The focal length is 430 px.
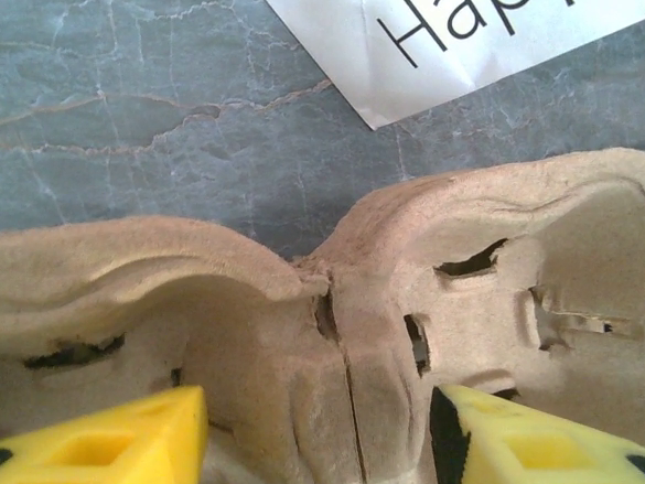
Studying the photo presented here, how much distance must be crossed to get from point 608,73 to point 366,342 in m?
0.28

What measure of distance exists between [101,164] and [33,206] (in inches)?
0.88

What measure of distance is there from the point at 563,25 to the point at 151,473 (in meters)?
0.13

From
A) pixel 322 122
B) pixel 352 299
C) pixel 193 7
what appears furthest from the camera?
pixel 322 122

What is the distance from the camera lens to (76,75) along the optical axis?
12.7cm

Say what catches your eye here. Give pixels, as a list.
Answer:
- carrier [483, 259]

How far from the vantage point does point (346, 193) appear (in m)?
0.17

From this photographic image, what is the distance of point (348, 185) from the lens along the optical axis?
0.575ft

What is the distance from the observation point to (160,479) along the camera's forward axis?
0.07 metres

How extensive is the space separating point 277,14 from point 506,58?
8.5 centimetres

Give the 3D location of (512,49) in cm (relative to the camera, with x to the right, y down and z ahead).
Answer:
(5.1, -5.2, 11.7)

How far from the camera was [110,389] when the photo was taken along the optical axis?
0.400 ft

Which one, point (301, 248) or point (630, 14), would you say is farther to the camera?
point (301, 248)

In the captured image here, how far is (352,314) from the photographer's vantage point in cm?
8.9

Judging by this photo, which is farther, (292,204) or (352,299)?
(292,204)

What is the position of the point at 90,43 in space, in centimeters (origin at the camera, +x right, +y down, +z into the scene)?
(-7.0, -6.0, 12.9)

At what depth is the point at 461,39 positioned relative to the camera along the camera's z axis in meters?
0.12

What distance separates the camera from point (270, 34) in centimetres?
15.9
